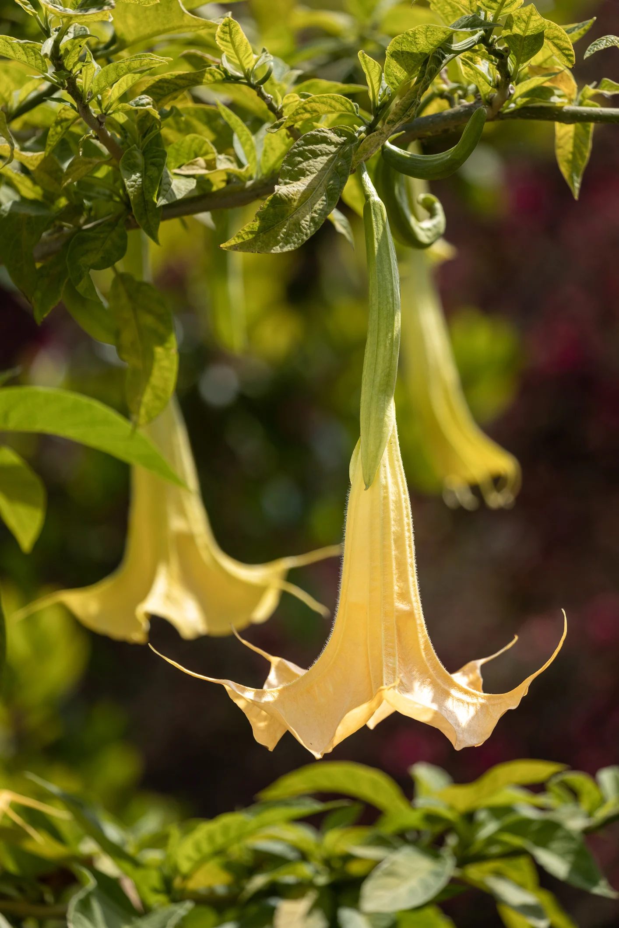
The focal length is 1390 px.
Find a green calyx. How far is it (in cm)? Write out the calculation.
Pixel: (378, 334)
Edges: (365, 167), (367, 487)
Size in pixels = √((367 − 365)² + (487 − 167)²) = 320 px
Actual size ≈ 12.9 cm
Distance from the camera = focal length × actual size / size in pixels = 1390 × 12.9 / 320 = 56.0 cm
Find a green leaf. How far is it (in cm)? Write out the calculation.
Pixel: (144, 344)
Edges: (129, 274), (155, 415)
Size in pixels = √((155 − 129)² + (415 − 274)²) = 143 px
Actual size ≈ 6.9 cm
Distance from the camera = focal length × actual size / size in pixels = 1390 × 6.9 / 143 = 67.1 cm
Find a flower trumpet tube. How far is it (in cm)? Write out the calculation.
Pixel: (375, 641)
Edges: (330, 750), (395, 427)
Size in pixels = √((395 − 330)² + (750 − 427)²) = 329 px
Actual size ≈ 13.0 cm
Distance from the camera = focal length × actual size / size in pixels = 1390 × 13.0 / 329 = 54.9 cm
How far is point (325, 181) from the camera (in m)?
0.532
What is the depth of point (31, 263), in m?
0.617
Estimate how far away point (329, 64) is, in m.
0.952
